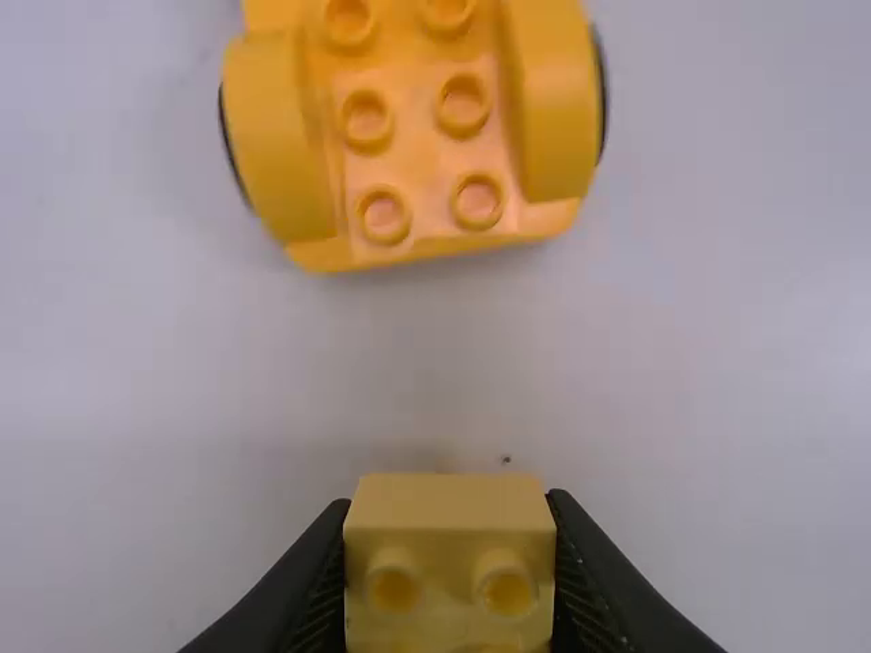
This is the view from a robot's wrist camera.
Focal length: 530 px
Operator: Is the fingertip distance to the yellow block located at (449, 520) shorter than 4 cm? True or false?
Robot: True.
